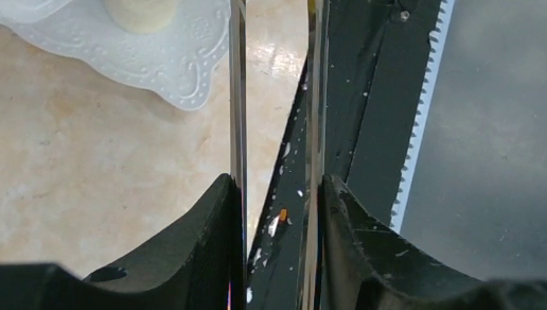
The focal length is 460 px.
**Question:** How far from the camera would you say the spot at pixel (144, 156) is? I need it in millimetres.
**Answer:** Around 365 millimetres.

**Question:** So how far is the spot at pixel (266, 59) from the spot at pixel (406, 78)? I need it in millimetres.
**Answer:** Somewhere around 138 millimetres.

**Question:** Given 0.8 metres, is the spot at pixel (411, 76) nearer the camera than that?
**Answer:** yes

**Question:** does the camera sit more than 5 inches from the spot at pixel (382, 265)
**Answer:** no

